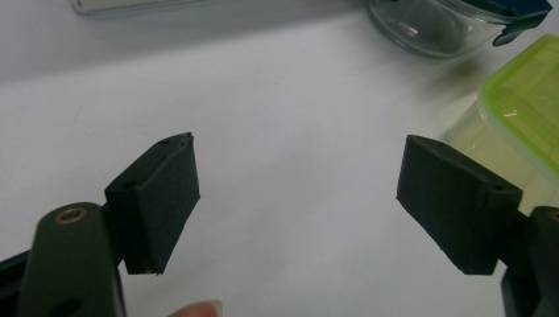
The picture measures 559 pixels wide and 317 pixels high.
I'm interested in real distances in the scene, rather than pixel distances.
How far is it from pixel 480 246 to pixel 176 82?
0.183 meters

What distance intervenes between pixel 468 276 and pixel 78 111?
10.04 inches

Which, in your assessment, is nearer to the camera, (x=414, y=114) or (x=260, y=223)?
(x=260, y=223)

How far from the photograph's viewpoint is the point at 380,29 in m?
0.275

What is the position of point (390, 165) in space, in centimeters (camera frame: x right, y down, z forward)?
(7.8, 0.5, 20.2)

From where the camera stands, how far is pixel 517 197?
2.78 inches

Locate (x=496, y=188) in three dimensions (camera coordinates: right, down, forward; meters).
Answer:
(0.055, 0.007, 0.072)

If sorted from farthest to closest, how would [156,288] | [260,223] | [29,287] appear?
[260,223] → [156,288] → [29,287]

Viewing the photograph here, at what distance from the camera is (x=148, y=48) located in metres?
0.197

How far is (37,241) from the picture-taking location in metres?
0.060

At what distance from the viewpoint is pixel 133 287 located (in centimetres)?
13.2

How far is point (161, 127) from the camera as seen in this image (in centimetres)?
17.2

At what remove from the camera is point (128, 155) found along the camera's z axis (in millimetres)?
159

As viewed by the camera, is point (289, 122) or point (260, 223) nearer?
point (260, 223)

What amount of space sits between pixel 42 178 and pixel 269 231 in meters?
0.119

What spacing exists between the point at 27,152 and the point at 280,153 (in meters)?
0.136

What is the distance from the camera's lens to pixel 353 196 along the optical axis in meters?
0.183

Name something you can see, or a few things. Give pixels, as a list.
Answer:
- box (521, 112)
